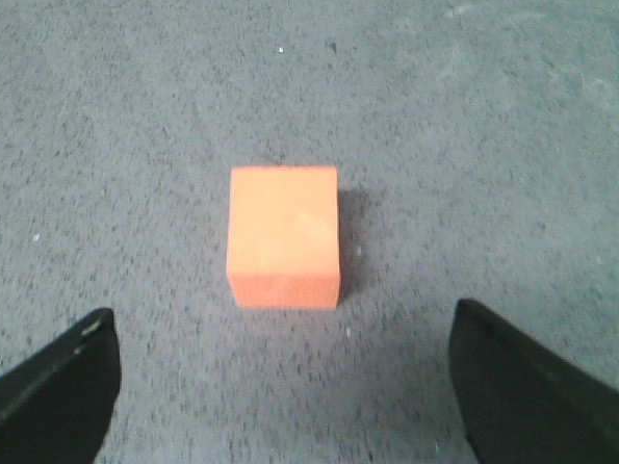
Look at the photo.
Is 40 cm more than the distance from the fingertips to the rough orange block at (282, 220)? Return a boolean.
true
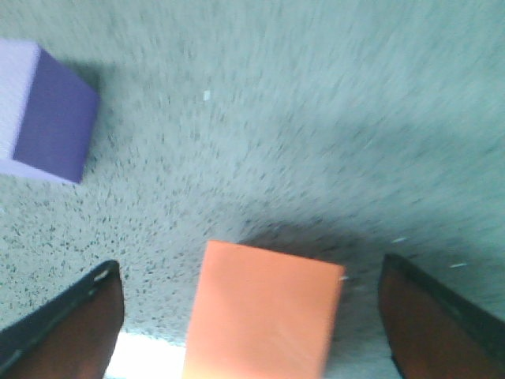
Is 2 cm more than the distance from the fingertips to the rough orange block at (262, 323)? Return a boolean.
false
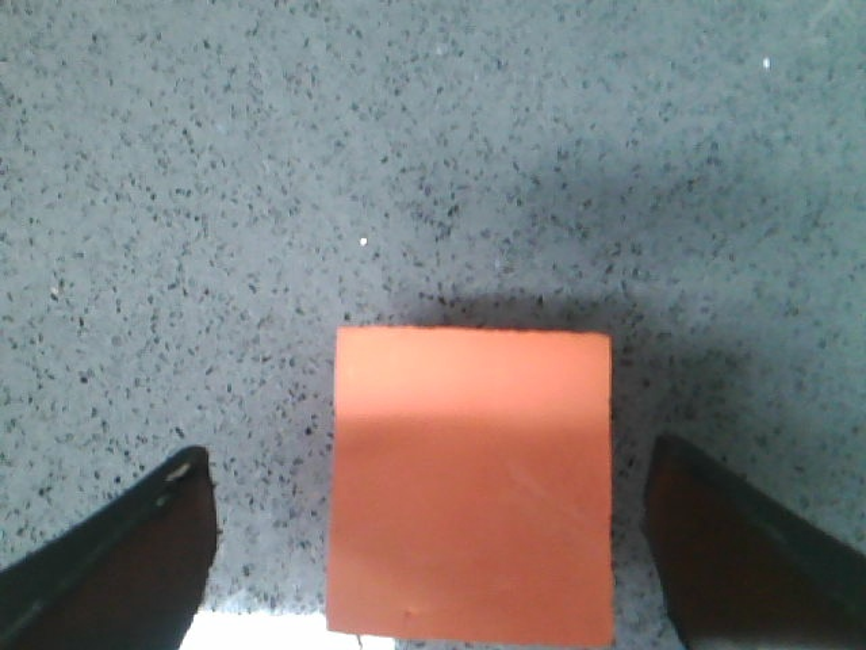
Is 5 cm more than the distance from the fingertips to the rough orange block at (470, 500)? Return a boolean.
true
